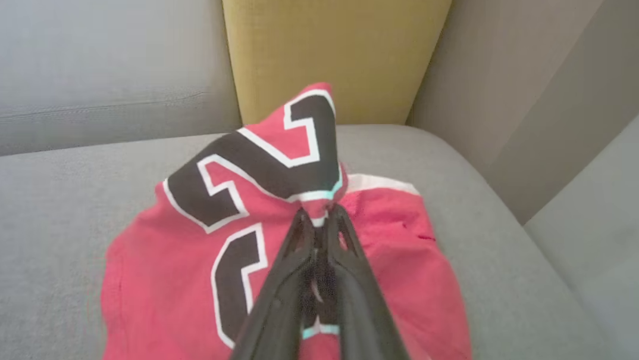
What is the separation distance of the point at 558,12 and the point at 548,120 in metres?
0.133

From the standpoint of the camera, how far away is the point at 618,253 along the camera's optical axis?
0.499 meters

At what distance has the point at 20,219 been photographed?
0.816 feet

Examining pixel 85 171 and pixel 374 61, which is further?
pixel 374 61

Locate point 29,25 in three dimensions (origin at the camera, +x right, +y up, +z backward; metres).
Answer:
(-0.556, 0.297, -0.539)

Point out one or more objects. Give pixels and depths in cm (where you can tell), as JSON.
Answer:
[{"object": "garment", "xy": [174, 261]}, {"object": "seat cushion", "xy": [25, 220], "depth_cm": 24.8}, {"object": "yellow backrest", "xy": [334, 24], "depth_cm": 38.2}]

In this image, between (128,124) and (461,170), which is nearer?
(461,170)

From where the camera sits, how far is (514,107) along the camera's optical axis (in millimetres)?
371

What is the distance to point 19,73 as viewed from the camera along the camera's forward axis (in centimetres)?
44.3

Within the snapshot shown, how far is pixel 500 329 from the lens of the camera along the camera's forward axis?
21.5cm

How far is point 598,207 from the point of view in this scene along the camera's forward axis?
0.522m

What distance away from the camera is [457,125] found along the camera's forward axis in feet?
1.542

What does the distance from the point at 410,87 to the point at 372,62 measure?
9.3 cm

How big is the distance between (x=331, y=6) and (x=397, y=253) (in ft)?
1.018

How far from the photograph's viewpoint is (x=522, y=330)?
8.49 inches

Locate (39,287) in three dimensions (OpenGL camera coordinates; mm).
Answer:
(-209, -80, -206)

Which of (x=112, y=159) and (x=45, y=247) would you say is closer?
(x=45, y=247)

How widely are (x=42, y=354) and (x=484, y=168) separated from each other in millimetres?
513
